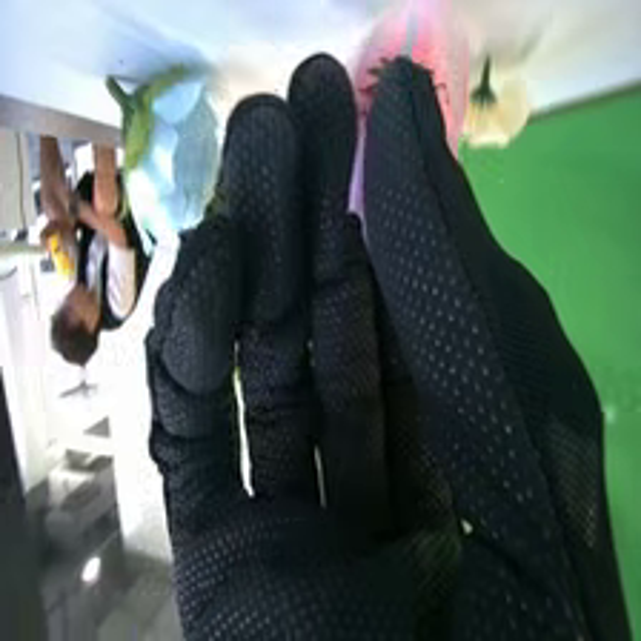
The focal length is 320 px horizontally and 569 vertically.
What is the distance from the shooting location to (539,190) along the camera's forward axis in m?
1.021

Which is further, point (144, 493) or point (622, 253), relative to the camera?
point (144, 493)

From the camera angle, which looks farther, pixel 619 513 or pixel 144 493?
pixel 144 493

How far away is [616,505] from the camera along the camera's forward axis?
1024mm

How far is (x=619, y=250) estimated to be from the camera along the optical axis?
3.129 ft

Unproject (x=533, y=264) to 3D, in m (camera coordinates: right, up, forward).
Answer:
(0.691, 0.099, 1.054)

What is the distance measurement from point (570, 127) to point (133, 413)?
3536 millimetres

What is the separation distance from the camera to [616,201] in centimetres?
94.2

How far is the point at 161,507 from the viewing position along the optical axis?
318.5 cm

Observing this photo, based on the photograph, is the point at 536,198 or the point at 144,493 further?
the point at 144,493

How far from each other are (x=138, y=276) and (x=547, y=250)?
2.236 metres

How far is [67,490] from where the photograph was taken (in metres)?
4.134

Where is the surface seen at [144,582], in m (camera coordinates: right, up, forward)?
(-1.822, -1.513, 3.262)

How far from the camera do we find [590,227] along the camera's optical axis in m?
0.976

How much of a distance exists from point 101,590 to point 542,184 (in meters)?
4.126

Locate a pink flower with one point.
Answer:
(433, 47)

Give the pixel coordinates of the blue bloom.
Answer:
(175,150)

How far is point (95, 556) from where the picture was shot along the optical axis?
3511 mm

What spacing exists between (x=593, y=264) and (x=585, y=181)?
0.146 m
